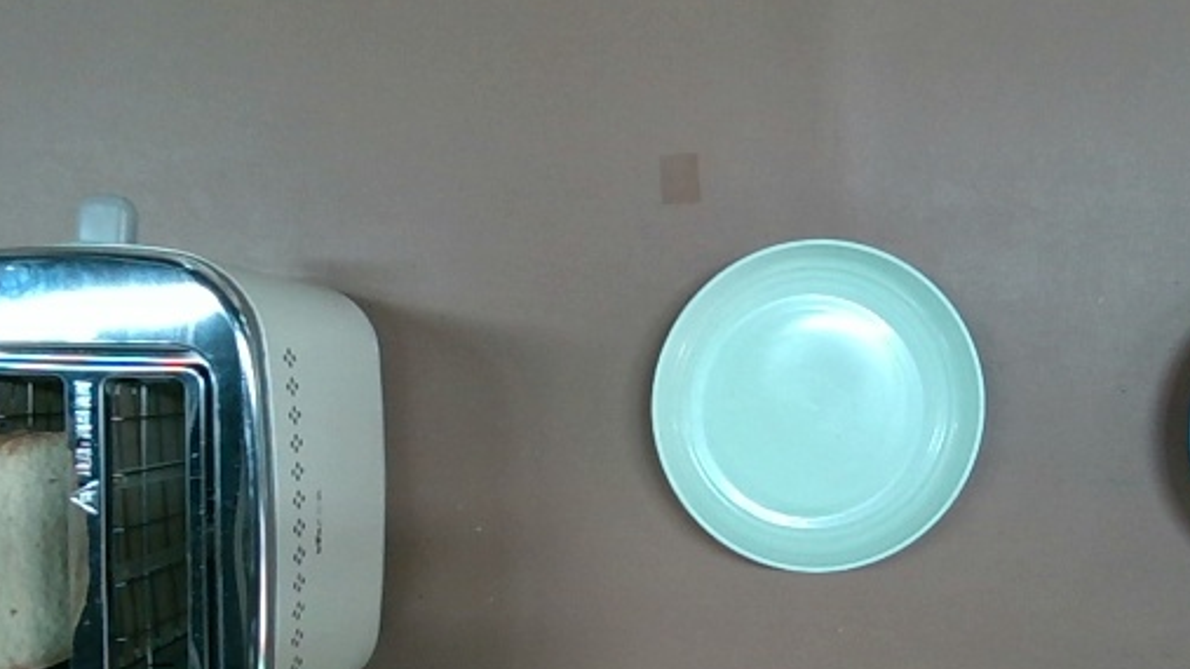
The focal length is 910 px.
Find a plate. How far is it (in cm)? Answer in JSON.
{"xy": [817, 374], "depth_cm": 56.0}
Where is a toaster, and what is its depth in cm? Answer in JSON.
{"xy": [214, 393], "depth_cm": 38.6}
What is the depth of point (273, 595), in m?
0.401
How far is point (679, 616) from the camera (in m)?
0.576
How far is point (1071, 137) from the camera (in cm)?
55.9
